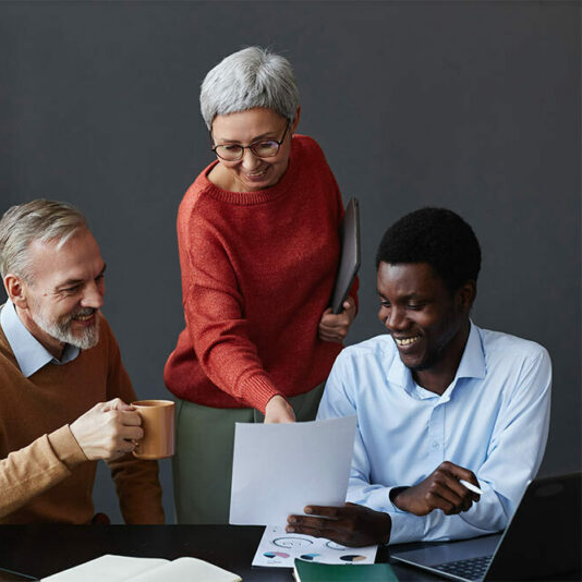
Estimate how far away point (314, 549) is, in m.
3.373
